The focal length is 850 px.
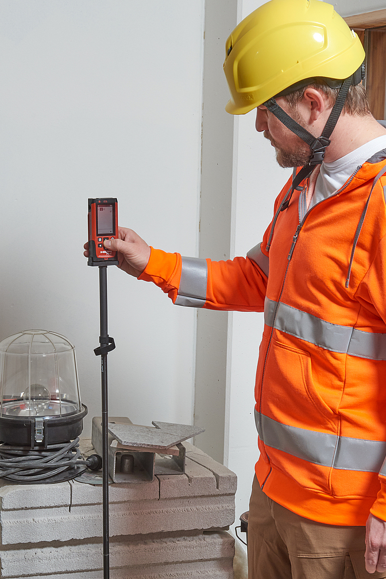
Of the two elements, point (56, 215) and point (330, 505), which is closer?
point (330, 505)

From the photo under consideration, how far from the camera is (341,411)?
5.73ft

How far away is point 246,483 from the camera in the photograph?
3.09 meters

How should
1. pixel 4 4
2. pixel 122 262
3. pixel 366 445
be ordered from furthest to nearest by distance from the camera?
pixel 4 4 > pixel 122 262 > pixel 366 445

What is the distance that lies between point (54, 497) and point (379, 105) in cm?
159

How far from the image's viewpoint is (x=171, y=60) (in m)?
3.13

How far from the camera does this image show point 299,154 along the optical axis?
187 centimetres

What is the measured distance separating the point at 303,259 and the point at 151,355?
1.45 m

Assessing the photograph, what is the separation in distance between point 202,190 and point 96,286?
1.78 ft

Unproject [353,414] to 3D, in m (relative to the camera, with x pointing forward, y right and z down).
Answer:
(1.74, 0.33, 0.26)

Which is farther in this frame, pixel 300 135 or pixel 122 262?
pixel 122 262

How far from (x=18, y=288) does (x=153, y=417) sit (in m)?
0.71

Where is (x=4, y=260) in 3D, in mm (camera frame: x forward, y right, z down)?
(2958, -648, -97)

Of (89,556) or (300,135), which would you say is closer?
(300,135)

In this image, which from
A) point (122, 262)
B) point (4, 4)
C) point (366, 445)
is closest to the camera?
point (366, 445)

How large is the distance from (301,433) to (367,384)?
18cm

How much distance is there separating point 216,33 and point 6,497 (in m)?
1.78

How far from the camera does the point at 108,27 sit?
9.94ft

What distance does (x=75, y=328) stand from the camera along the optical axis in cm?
306

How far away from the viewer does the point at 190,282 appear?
2.30 metres

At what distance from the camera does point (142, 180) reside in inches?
123

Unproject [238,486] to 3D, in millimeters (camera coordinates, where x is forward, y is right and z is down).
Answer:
(3092, 166, 728)

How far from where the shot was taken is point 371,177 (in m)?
1.75
